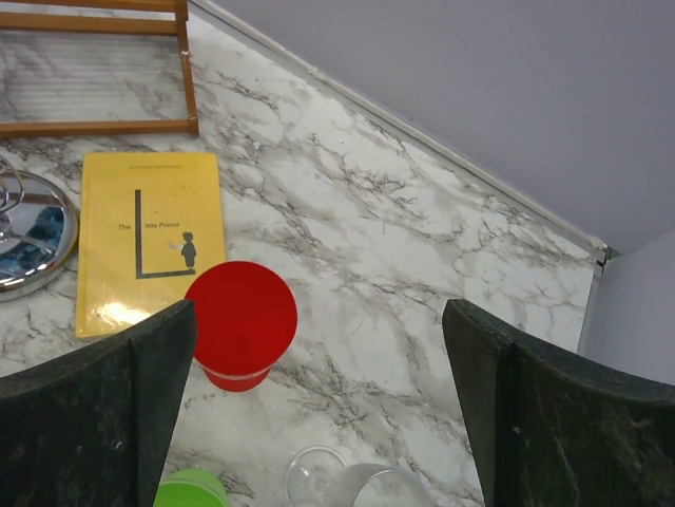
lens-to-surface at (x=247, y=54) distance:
61.4cm
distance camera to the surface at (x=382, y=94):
62.9cm
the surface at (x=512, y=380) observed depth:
9.4cm
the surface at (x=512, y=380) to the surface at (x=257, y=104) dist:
56.5cm
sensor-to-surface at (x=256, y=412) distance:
42.7cm
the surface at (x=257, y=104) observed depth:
58.2cm
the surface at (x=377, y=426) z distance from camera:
45.1cm
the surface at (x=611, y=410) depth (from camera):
6.1cm
